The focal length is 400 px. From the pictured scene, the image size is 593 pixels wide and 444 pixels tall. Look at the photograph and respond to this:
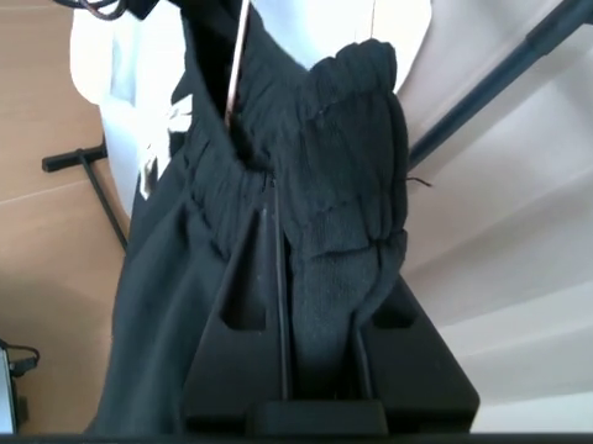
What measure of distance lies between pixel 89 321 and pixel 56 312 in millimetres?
88

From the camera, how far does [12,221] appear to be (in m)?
1.064

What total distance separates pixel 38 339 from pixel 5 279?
0.187m

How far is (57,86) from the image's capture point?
4.258 ft

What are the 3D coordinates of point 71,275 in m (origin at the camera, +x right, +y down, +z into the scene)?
(-0.638, 0.152, 1.078)

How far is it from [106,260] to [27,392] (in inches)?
15.22

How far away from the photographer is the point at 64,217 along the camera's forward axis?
3.724 ft

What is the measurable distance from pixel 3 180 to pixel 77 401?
663 mm

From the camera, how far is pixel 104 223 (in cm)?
118.4

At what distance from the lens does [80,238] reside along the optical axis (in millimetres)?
1132

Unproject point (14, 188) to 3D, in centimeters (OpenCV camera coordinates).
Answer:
(-82.6, -9.9, 110.1)

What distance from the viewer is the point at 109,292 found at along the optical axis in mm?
1105

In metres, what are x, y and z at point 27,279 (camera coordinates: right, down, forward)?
(-0.730, 0.156, 1.025)

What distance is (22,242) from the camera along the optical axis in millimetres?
1054

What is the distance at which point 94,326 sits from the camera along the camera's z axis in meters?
1.051

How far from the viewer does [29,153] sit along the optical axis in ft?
3.811

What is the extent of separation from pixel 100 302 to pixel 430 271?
87.8 centimetres
